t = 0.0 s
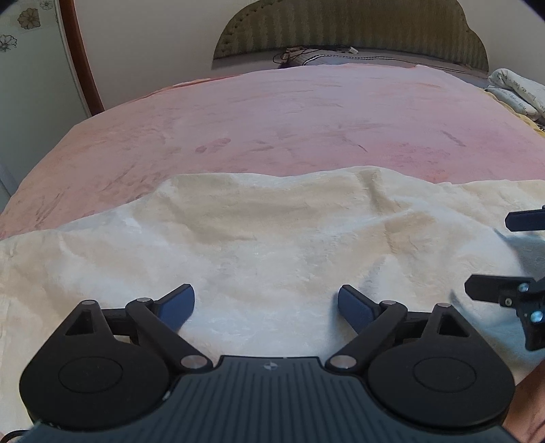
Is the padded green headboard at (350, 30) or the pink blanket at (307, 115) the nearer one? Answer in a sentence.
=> The pink blanket is in front.
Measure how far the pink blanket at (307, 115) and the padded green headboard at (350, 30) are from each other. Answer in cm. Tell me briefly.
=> 131 cm
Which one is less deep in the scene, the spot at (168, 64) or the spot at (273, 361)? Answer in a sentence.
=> The spot at (273, 361) sits closer.
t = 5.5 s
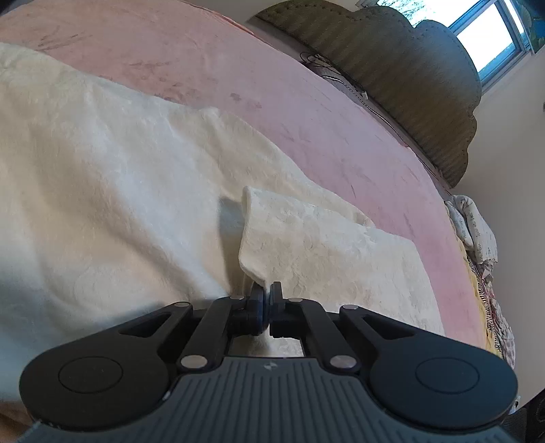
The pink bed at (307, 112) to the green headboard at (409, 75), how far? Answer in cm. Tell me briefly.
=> 140 cm
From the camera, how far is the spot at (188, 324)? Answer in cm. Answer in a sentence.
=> I'd estimate 9 cm.
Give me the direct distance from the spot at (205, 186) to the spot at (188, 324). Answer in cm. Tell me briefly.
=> 10 cm
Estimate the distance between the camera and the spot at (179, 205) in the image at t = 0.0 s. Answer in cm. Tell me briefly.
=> Approximately 21 cm.
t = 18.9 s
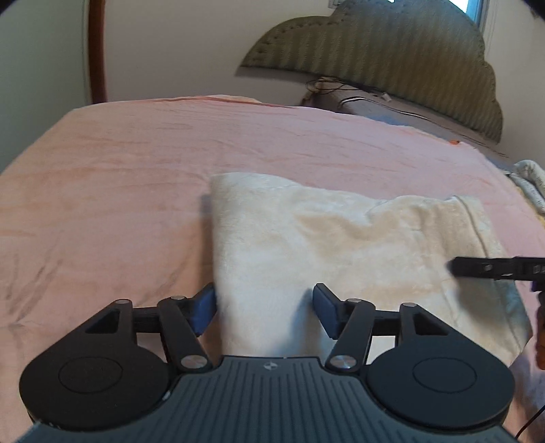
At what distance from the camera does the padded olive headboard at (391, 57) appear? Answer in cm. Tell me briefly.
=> About 106 cm from the camera.
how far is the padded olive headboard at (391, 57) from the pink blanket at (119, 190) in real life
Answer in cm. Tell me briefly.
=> ~148 cm
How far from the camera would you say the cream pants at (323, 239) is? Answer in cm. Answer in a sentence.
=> I'd say 18 cm.
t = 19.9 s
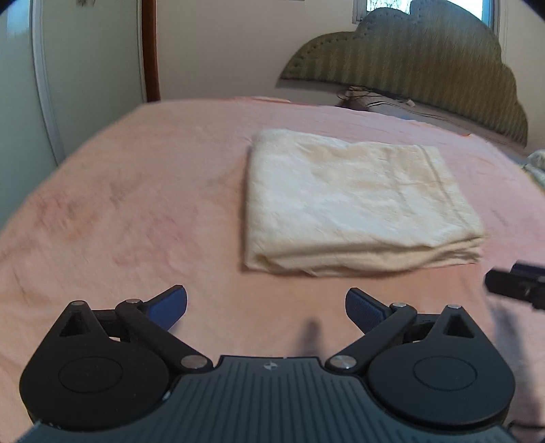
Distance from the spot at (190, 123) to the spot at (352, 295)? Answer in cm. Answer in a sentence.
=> My estimate is 50 cm.
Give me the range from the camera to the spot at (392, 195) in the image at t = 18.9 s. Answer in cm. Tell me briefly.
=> About 34 cm from the camera.
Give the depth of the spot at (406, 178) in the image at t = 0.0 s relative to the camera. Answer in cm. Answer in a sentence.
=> I'd estimate 20 cm.
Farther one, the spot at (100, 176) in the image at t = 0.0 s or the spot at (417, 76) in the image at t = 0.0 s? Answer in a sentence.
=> The spot at (417, 76) in the image at t = 0.0 s sits farther back.
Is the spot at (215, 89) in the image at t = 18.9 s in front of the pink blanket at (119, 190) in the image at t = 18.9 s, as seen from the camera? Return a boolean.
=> False
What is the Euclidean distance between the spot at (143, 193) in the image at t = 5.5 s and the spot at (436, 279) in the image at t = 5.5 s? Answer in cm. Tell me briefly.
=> Roughly 47 cm in a straight line.
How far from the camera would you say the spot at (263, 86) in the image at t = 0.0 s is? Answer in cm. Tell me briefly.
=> Estimated at 48 cm.
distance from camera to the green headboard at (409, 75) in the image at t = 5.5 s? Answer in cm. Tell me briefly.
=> Roughly 122 cm.
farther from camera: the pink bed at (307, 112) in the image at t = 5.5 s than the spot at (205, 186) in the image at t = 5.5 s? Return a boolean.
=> True
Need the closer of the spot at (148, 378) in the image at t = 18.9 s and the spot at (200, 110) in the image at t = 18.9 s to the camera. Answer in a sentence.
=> The spot at (148, 378) in the image at t = 18.9 s is in front.
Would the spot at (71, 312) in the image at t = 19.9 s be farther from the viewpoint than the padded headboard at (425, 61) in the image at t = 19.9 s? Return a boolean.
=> False
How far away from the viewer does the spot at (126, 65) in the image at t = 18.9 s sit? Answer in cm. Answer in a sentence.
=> It's roughly 99 cm from the lens.
